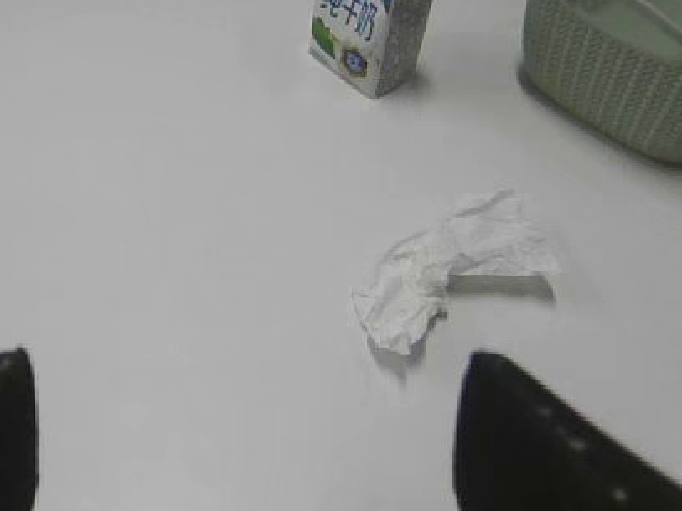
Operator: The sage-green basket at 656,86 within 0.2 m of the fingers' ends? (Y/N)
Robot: N
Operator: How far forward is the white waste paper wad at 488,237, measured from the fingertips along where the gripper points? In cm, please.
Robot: Roughly 29.6 cm ahead of the tips.
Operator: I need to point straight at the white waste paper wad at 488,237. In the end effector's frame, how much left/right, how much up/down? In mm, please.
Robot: Shift 130 mm right and 99 mm down.
